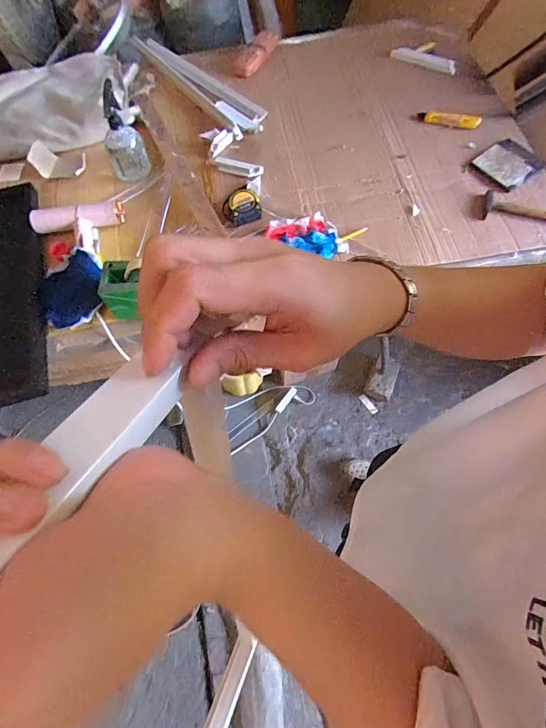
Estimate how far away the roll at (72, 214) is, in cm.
84.7
